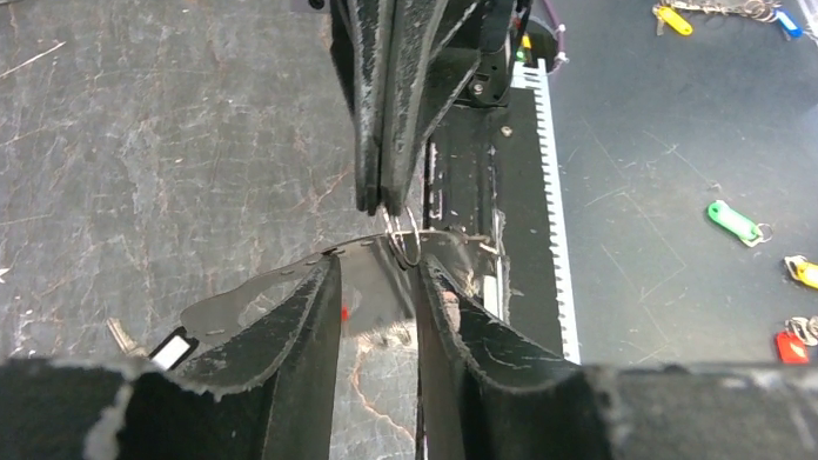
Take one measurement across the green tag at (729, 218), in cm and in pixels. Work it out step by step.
Real size ≈ 5.7 cm
Edge pixels: (710, 206), (762, 240)
Size in the image = √((762 − 710)² + (240 − 206)²) = 62 px
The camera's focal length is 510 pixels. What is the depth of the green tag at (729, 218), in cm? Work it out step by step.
Depth = focal length × real size ÷ size in the image = 510 × 5.7 ÷ 62 = 46.9 cm
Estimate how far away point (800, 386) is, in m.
0.032
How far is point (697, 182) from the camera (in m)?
0.515
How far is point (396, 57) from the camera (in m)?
0.120
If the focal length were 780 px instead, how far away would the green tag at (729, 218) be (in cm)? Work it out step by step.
Depth = focal length × real size ÷ size in the image = 780 × 5.7 ÷ 62 = 71.7 cm
